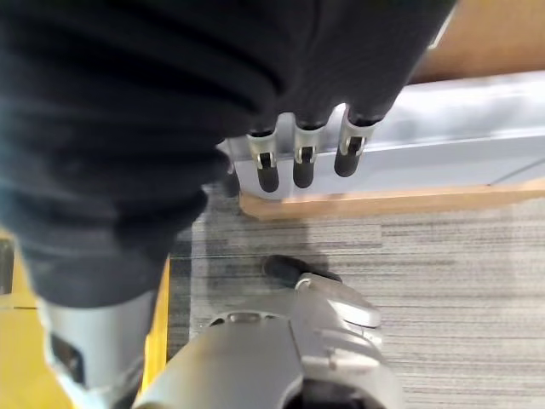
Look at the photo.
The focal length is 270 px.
1. Estimate how far the point at <236, 284> lies from the point at <498, 382> in the physical scene.
58.7 cm.
2. Could you estimate how far the point at <276, 232> is from the camera?
65.1 cm.
3. Determine the additional camera distance of the point at <236, 284> over the point at <318, 49>.
58.5 cm.
4. depth from camera for the point at <396, 129>
15.5 cm.
5. What's the range from the camera to the point at <504, 216>?
58.1 cm.
6. Distance of the point at <516, 304> from the lens?
55.8 cm.
